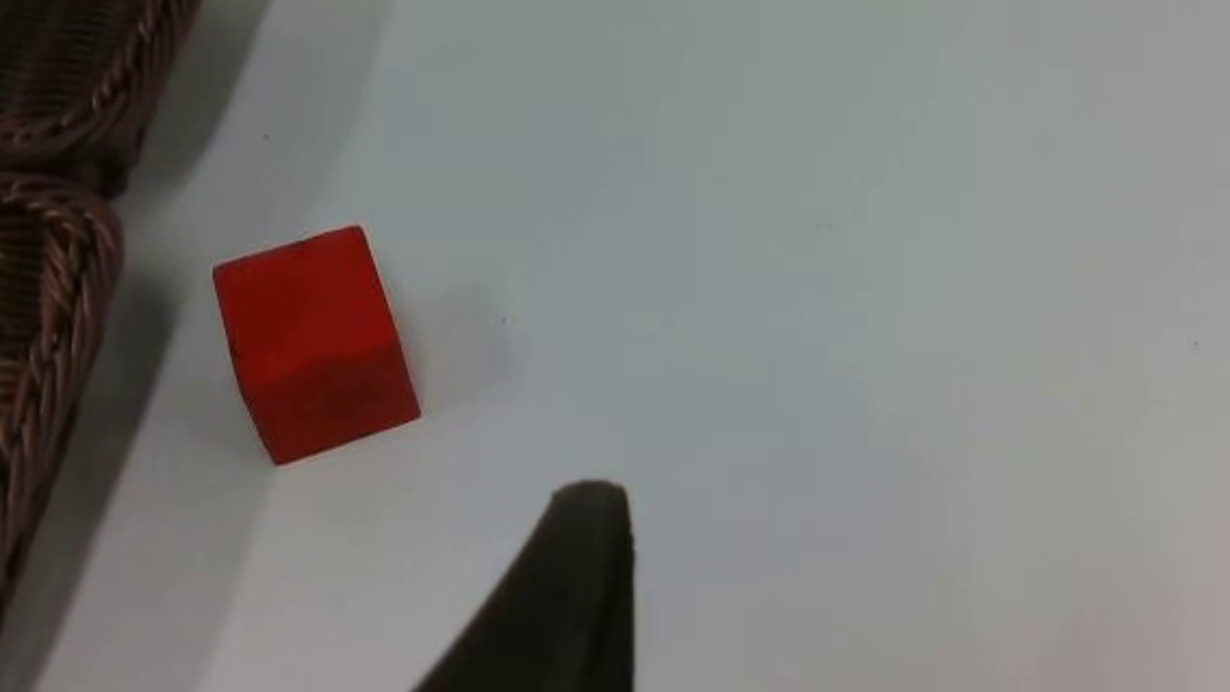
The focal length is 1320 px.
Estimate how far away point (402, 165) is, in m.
0.510
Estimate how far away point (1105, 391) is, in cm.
44.3
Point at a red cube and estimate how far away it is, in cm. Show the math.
Position in the image: (317, 341)
Edges: (281, 246), (346, 442)
Size in the image = sqrt((346 - 281)**2 + (442 - 246)**2) = 206 px
Real size ~ 6.6 cm
Distance = focal length * real size / size in the image = 1320 * 6.6 / 206 = 42.3 cm
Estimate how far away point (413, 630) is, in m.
0.391
